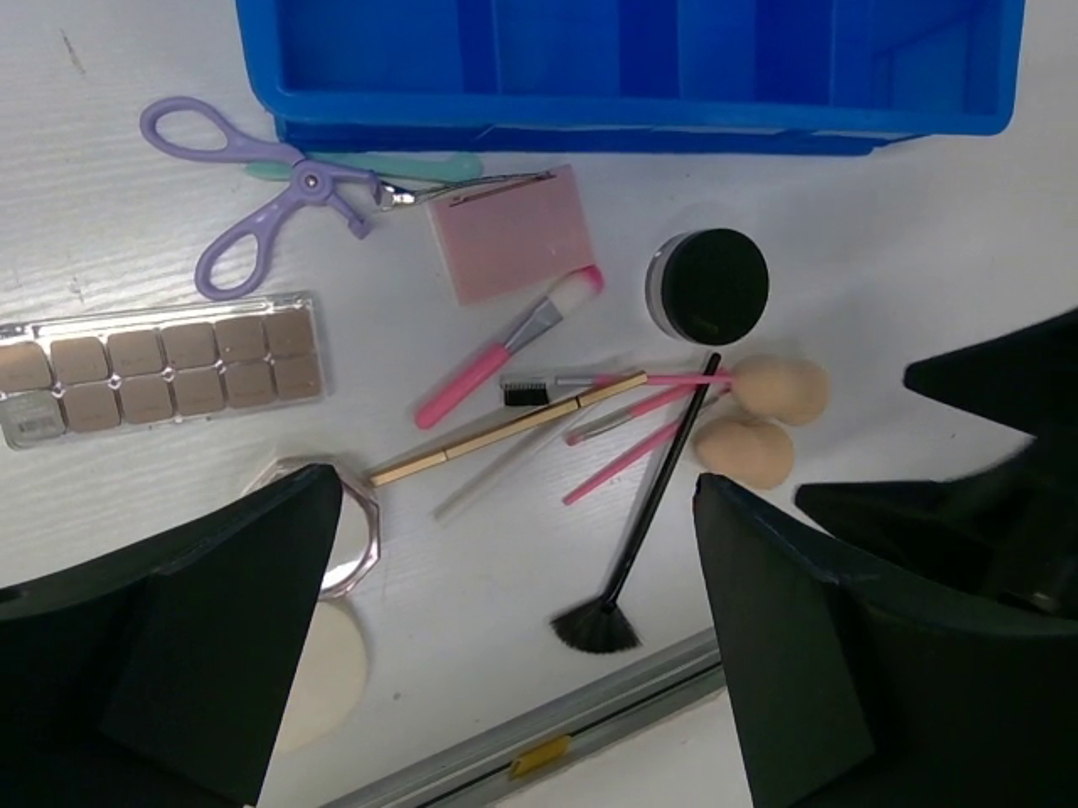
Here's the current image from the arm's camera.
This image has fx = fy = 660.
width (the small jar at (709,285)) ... 68 millimeters.
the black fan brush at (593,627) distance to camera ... 392 millimeters.
